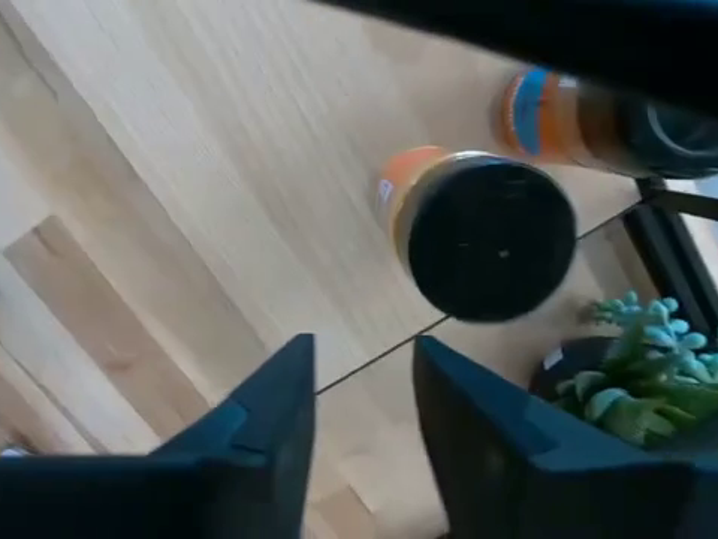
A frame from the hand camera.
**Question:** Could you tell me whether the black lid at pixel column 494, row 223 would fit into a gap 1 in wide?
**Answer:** No

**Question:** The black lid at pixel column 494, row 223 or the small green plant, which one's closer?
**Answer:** The black lid

